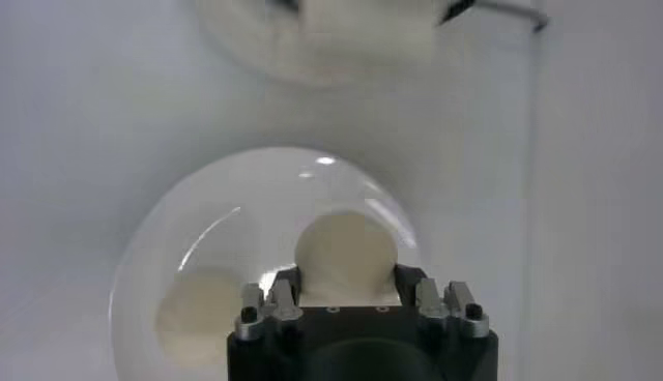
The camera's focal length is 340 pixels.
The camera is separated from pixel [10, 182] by 29.1 centimeters.
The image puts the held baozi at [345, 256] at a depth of 22.6 centimeters.
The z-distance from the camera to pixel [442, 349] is 13.9 centimeters.
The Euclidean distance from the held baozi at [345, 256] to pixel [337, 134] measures 18.8 centimeters.
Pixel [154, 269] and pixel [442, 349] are 27.2 centimeters apart.
